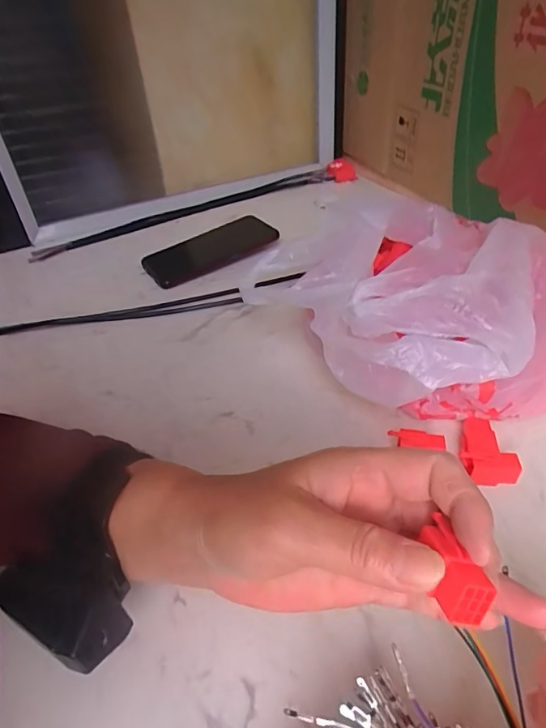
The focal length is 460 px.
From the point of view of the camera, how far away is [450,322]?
27.6cm

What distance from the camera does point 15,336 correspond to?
1.529ft

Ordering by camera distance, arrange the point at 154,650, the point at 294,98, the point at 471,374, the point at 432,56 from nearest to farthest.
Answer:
the point at 154,650 < the point at 471,374 < the point at 432,56 < the point at 294,98

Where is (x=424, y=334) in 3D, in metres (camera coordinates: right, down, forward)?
(0.091, -0.018, 0.274)

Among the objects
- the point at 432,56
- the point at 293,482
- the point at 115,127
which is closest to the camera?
the point at 293,482

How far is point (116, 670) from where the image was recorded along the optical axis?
229 millimetres

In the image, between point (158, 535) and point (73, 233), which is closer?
point (158, 535)

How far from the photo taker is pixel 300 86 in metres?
0.737

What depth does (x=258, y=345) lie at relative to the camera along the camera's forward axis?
1.392 ft

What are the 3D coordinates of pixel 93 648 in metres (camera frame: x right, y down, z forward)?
(-0.079, 0.126, 0.202)

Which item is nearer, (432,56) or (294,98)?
(432,56)

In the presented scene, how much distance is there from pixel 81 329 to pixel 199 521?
0.336m

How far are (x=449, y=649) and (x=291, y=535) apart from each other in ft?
0.390

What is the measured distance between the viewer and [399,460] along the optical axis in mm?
196

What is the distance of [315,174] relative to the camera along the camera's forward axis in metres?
0.756

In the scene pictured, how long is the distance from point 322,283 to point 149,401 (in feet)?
0.564

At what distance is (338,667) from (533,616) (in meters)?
0.100

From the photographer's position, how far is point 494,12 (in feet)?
1.593

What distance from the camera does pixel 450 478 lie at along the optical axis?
185mm

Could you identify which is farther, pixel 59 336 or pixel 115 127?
pixel 115 127

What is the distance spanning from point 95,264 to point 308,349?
0.328m

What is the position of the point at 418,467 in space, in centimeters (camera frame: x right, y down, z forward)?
(6.1, 4.3, 19.1)

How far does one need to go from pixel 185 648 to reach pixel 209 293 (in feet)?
1.138
